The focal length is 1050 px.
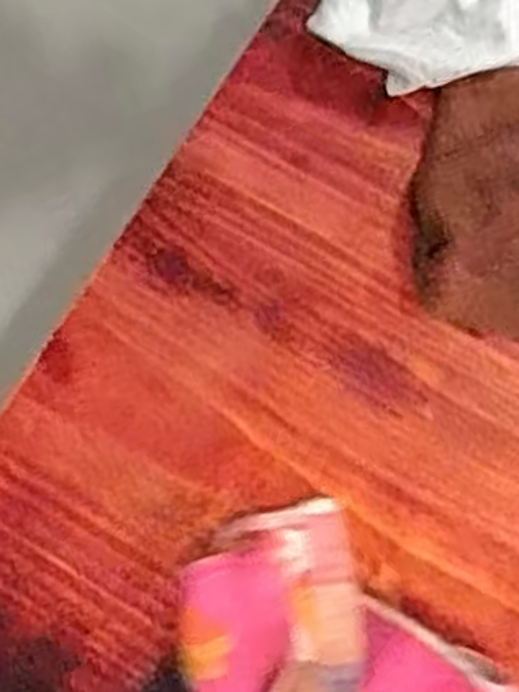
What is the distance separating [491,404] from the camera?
505 mm

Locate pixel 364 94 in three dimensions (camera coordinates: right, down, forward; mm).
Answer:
(56, -134, 558)

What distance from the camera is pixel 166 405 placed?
499 mm

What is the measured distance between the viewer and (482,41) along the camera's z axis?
535 millimetres

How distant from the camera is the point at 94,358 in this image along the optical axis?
1.649 feet

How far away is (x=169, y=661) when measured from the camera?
1.506 ft

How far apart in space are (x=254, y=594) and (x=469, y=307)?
17.8 cm

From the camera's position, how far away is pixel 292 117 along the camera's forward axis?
1.820ft

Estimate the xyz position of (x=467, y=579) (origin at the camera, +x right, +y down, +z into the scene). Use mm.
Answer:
(94, 106, 476)

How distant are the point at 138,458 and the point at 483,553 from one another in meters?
0.165

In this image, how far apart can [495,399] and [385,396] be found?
53 millimetres

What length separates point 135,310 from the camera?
51.1cm

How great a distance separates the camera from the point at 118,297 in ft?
1.683

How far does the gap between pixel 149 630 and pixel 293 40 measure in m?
0.316

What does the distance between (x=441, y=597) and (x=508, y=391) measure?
105 millimetres

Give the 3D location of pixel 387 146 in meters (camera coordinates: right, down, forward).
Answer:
(0.067, -0.104, 0.547)

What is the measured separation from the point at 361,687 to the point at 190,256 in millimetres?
220

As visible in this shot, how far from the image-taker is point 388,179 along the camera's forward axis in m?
0.540
